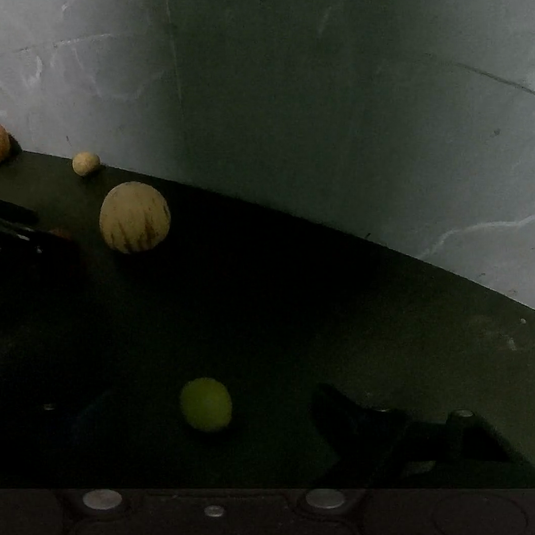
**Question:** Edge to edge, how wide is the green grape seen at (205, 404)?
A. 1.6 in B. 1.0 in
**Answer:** B.

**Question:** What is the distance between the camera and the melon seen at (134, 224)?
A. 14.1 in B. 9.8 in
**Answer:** B.

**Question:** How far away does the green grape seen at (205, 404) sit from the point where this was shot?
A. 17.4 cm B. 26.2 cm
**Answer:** A.

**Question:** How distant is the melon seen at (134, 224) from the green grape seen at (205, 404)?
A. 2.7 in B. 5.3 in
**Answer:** B.

